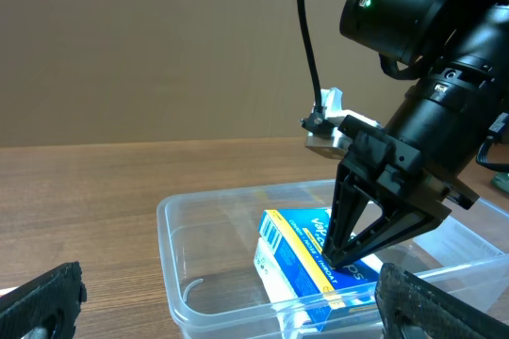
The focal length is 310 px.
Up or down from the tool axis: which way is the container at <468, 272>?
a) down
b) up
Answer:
a) down
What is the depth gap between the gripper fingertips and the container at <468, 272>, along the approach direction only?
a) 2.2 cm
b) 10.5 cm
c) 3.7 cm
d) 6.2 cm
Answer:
b) 10.5 cm
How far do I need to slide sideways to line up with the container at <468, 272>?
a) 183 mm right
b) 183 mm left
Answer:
a) 183 mm right
